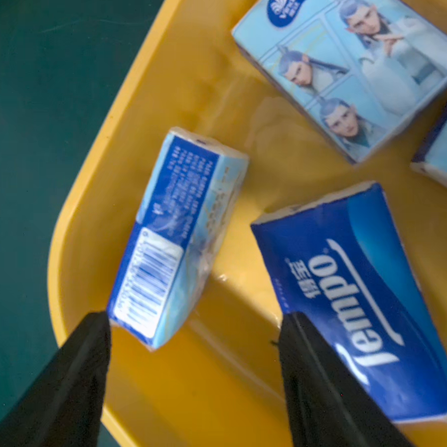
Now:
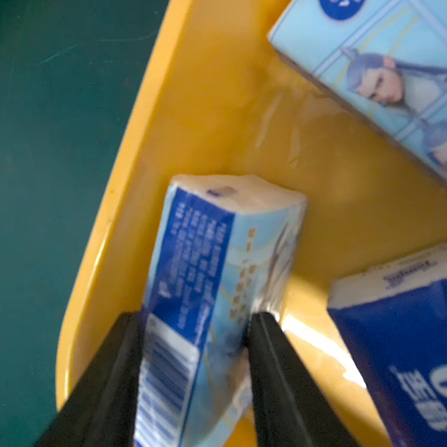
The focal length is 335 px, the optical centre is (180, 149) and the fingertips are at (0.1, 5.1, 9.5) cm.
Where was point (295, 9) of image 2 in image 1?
[251, 15]
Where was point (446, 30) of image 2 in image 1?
[340, 41]
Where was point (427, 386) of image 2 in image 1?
[306, 269]
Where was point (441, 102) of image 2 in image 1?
[333, 87]
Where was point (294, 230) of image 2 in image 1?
[242, 178]
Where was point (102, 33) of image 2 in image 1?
[101, 15]
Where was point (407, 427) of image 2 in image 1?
[291, 297]
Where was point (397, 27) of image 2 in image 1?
[312, 36]
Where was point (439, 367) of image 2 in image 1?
[314, 257]
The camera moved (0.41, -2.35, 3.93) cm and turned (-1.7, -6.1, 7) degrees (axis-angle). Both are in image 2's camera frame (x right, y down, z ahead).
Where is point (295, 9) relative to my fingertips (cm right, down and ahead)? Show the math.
Match in image 1: (251, 15)
Lens distortion: small
With the camera's turn undone = (251, 15) rotated by (1.7, 6.1, -7) degrees = (272, -11)
Disparity in x = 272 - 295 = -23 px
Pixels from centre = 272 - 180 = 92 px
Depth = (focal length * move right - pixels from centre * move ahead) / disparity = (335 * 0.41 - 92 * 3.93) / (-23) = (137.35 - 361.56) / (-23) = -224.21 / (-23) = 9.7 cm
Right of the camera ~ 3.4 cm
Down from the camera ~ -3.8 cm
From the fingertips = (right, down, depth) - fingertips = (3.4, -3.8, 9.7) - (0.1, 5.1, 9.5) = (3.3, -8.9, 0.2) cm
Would the fingertips close on that exact spot? no
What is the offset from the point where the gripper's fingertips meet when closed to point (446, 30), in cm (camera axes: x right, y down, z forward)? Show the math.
Match in image 1: (340, 41)
Lens distortion: small
With the camera's turn undone = (340, 41) rotated by (1.7, 6.1, -7) degrees = (372, 1)
Disparity in x = 372 - 446 = -74 px
Pixels from centre = 372 - 180 = 192 px
Depth = (focal length * move right - pixels from centre * move ahead) / disparity = (335 * 0.41 - 192 * 3.93) / (-74) = (137.35 - 754.56) / (-74) = -617.21 / (-74) = 8.3 cm
Right of the camera ~ 6.7 cm
Down from the camera ~ -2.8 cm
From the fingertips = (right, down, depth) - fingertips = (6.7, -2.8, 8.3) - (0.1, 5.1, 9.5) = (6.6, -7.9, -1.2) cm
Would the fingertips close on that exact spot? no
